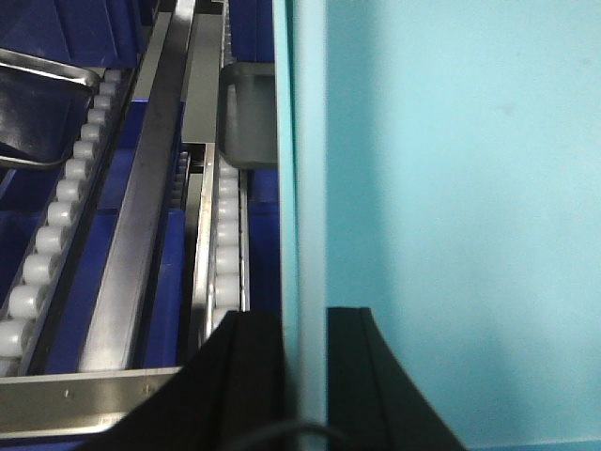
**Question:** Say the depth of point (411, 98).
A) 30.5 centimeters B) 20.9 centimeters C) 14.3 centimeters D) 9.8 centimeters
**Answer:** B) 20.9 centimeters

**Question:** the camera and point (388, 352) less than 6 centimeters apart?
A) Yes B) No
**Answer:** B) No

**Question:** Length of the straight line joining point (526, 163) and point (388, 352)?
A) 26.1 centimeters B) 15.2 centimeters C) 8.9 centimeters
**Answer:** B) 15.2 centimeters

